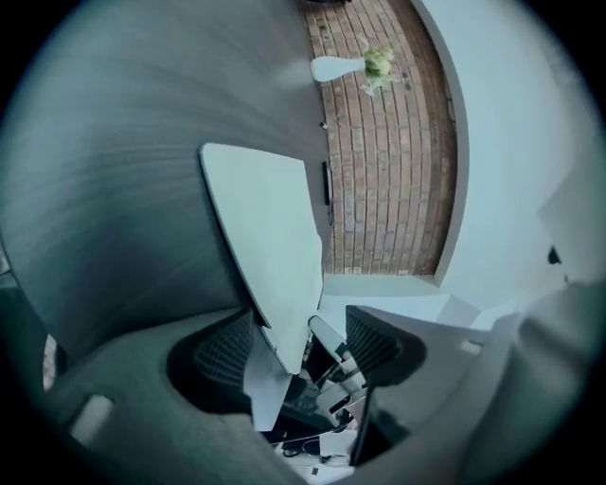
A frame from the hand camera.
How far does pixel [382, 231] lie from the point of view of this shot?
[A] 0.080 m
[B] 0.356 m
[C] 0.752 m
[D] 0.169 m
[C]
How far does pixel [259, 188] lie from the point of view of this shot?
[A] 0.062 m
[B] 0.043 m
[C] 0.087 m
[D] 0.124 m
[D]
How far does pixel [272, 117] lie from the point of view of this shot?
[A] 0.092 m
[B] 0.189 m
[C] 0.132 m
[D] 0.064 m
[C]
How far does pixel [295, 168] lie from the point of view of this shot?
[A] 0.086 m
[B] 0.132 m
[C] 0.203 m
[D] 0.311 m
[C]
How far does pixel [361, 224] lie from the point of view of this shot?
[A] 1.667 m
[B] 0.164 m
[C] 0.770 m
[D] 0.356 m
[C]
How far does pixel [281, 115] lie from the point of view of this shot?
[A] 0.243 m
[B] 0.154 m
[B]
